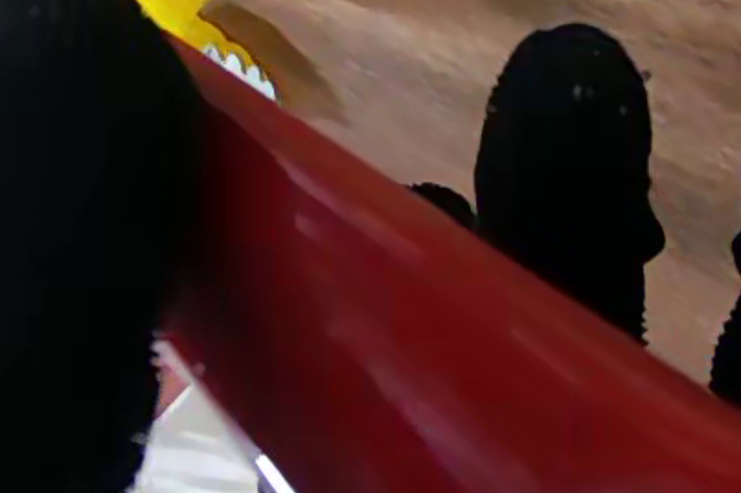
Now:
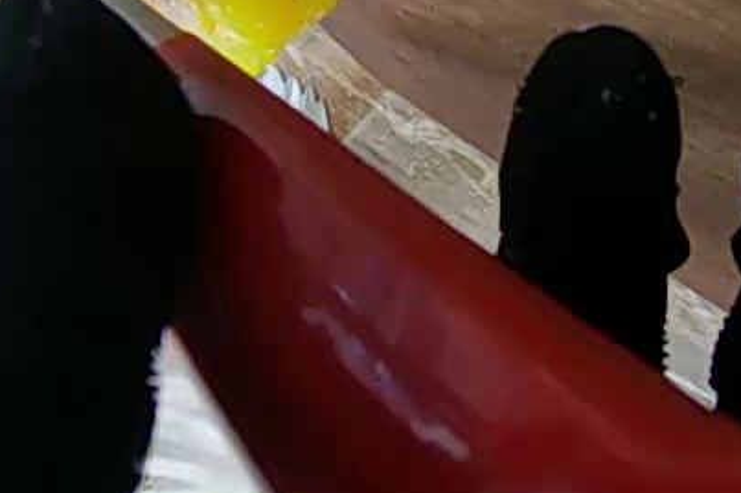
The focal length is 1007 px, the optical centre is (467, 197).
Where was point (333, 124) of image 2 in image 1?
hidden
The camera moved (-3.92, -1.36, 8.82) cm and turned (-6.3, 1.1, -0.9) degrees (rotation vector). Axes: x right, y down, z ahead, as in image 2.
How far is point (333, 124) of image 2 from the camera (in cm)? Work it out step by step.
Match in image 1: hidden, so can't triangulate
Estimated depth ≈ 39.7 cm
